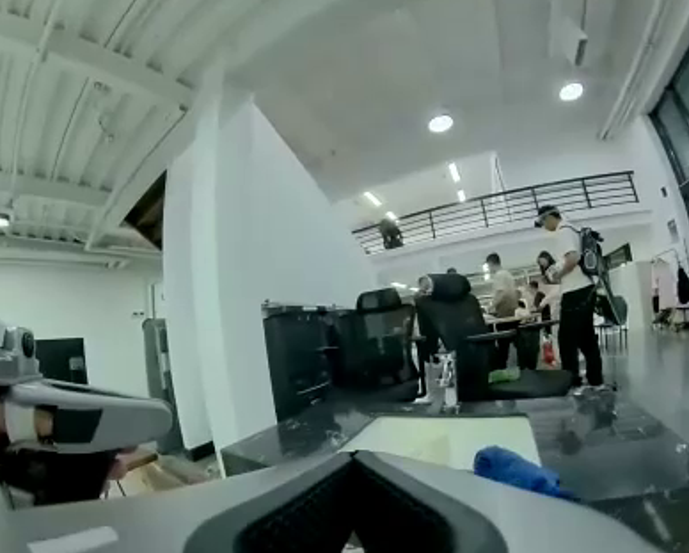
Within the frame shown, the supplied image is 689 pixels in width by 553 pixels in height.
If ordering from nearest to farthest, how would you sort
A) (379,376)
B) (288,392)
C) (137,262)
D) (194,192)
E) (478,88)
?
1. (194,192)
2. (288,392)
3. (379,376)
4. (137,262)
5. (478,88)

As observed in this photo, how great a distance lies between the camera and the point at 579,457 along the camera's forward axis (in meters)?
0.298

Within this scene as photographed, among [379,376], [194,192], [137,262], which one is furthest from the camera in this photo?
[137,262]

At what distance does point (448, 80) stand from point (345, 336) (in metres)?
5.191

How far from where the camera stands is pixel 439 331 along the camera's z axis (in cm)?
137.7

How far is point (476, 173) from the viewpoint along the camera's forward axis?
20.710 feet

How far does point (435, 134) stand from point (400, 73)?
1.913 m

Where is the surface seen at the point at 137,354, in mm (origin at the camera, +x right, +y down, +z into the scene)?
(-3137, 1063, 3387)

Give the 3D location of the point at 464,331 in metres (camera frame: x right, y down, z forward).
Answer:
(0.687, 0.303, 1.422)

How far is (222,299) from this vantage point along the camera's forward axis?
1.077 m

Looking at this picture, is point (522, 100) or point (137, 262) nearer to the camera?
point (137, 262)

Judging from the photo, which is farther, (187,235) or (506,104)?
(506,104)

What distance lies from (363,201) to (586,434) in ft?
25.341

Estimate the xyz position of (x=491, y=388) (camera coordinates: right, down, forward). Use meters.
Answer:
(0.714, 0.528, 1.117)

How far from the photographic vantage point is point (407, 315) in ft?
6.005

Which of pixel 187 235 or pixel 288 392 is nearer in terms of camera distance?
pixel 288 392

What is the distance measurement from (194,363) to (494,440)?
74.52 inches

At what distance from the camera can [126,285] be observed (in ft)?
11.554

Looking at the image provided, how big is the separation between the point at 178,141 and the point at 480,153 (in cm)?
637.9

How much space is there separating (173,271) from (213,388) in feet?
3.704

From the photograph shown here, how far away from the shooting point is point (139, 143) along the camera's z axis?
181.5 cm

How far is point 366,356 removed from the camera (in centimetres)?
183.5

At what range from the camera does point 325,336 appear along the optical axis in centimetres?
186.3
